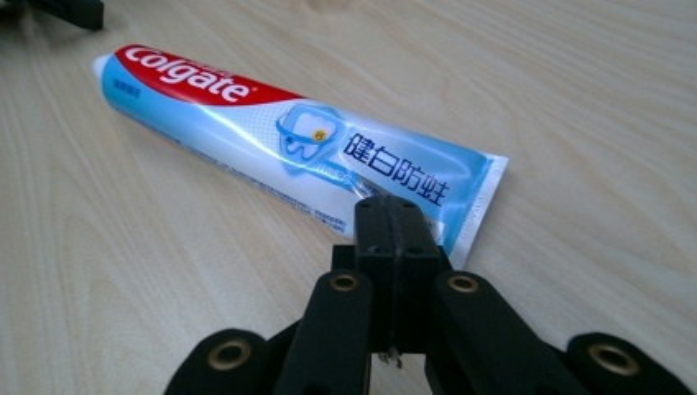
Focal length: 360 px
[INFO] the point at (533, 89) to the tube at (288, 139) dist: 11.8 cm
[INFO] depth reading for the tube at (288, 139): 14.3 cm
[INFO] 3D distance between the point at (645, 320) and the point at (232, 305): 14.2 cm
[INFO] the point at (434, 106) to the point at (553, 111) dist: 5.3 cm
